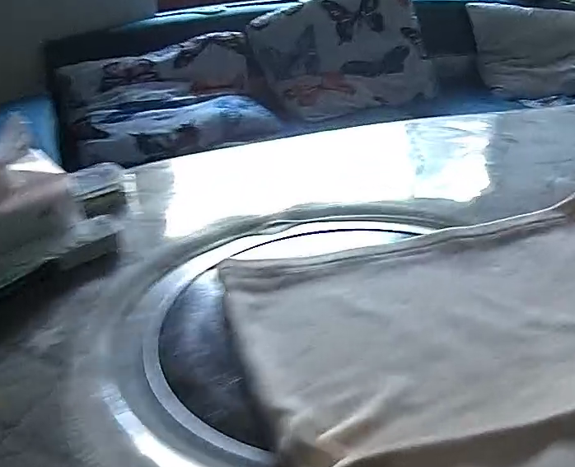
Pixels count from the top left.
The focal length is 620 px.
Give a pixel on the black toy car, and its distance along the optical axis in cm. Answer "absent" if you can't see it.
absent

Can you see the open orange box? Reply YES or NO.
NO

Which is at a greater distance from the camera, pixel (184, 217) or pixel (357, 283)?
pixel (184, 217)

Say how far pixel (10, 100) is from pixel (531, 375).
roughly 209.8 cm

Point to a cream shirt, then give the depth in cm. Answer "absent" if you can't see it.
(479, 347), 30.5 cm

